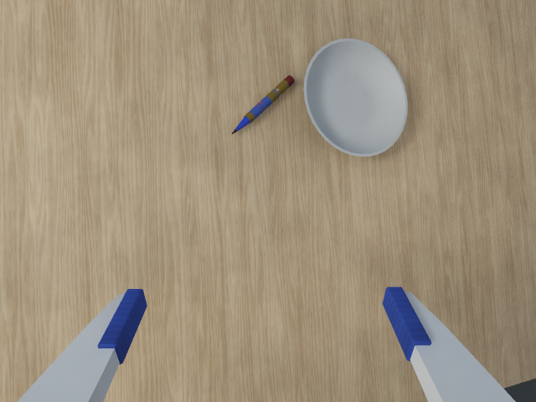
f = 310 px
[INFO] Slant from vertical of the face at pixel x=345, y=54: 50°
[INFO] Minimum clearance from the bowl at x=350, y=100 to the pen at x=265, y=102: 0.5 inches
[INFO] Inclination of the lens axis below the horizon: 71°
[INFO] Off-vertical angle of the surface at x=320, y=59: 44°
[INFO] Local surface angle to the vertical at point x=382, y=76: 51°
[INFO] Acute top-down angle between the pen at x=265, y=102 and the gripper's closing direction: 45°
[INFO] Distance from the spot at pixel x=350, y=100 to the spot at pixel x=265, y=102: 4.1 inches
